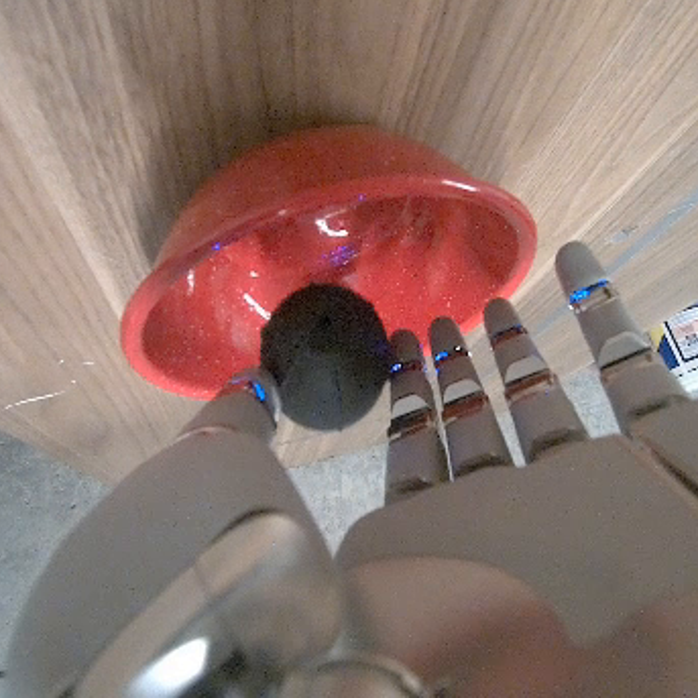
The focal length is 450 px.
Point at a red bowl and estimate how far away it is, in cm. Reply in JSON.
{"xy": [296, 241], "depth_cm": 20.0}
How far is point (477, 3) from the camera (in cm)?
13.9
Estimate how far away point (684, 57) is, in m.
0.185
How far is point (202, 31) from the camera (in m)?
0.124
